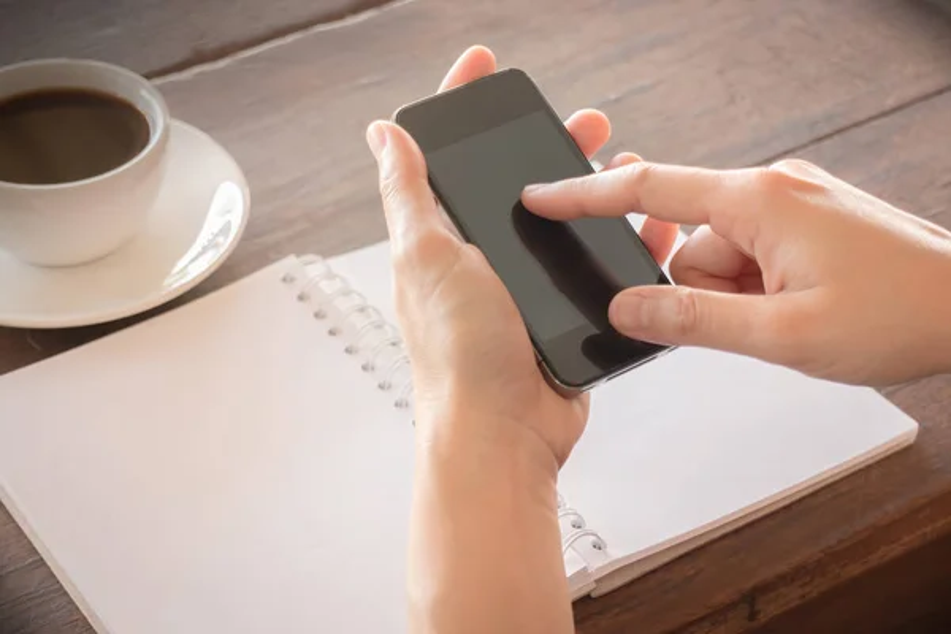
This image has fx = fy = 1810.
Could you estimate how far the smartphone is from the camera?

around 65.3 cm

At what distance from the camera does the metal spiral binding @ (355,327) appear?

around 71.9 cm

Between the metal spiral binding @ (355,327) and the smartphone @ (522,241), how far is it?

around 9.7 cm

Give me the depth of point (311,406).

around 68.9 cm

